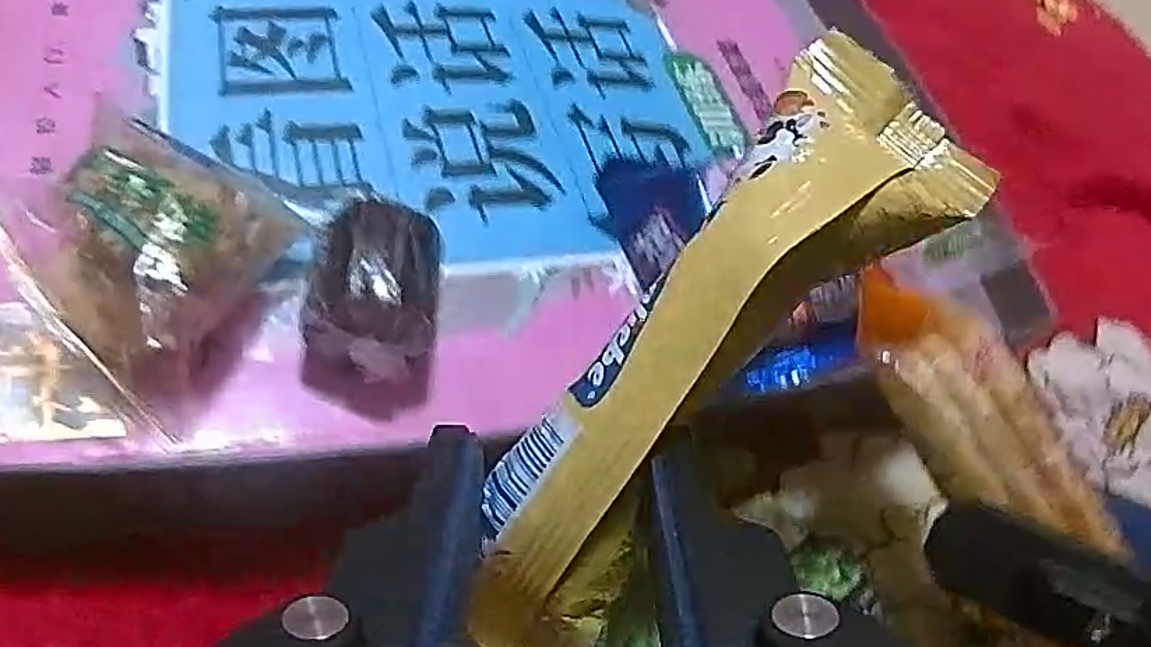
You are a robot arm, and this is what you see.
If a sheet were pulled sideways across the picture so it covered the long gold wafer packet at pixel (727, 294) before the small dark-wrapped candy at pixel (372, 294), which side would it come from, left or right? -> Right
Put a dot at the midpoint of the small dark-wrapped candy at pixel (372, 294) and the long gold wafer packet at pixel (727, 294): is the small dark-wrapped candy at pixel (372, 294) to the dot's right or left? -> Left
